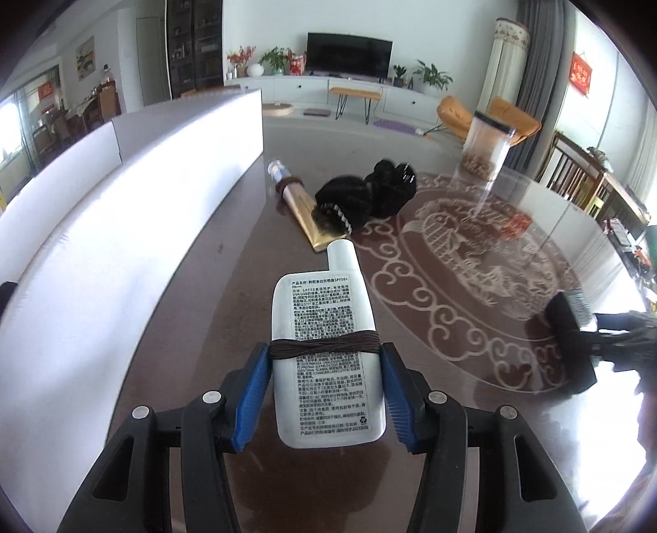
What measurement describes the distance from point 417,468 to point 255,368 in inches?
4.55

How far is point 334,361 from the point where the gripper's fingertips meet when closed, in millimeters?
23

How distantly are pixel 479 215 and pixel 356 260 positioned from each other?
0.247 metres

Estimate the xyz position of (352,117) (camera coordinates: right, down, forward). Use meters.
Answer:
(0.311, -1.749, 2.192)

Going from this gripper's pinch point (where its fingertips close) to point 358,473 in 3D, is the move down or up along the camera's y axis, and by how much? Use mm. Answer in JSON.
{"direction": "down", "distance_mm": 72}

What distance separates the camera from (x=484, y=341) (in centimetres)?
16.9

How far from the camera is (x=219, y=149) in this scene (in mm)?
219

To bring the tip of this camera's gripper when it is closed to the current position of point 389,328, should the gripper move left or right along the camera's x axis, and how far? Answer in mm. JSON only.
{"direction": "right", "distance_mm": 48}

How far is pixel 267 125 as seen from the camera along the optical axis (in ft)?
1.424

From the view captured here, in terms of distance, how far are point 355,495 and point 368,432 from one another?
5.7 cm

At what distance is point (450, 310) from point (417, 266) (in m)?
0.049

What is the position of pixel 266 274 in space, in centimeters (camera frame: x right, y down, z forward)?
(-4.4, -0.8, 19.6)

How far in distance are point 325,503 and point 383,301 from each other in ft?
0.477

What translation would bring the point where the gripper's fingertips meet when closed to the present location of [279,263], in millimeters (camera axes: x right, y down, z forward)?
(-34, -53, 74)

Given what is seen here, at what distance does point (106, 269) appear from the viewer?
110 mm

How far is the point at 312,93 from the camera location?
210.9 cm

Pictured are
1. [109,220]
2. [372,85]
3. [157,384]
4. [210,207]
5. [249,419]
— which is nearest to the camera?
[249,419]

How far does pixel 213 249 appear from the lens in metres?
0.210

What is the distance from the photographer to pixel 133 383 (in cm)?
13.0

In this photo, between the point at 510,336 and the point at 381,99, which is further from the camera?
the point at 381,99

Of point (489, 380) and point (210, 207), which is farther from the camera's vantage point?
point (210, 207)

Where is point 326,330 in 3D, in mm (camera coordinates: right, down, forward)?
(2, 20, 115)

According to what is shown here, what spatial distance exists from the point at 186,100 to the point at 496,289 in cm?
46.4

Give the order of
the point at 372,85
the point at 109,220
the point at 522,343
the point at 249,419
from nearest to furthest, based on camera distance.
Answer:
the point at 249,419
the point at 109,220
the point at 522,343
the point at 372,85

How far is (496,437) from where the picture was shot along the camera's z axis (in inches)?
2.12

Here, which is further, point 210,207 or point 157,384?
point 210,207

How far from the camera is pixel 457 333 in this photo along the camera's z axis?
0.172 meters
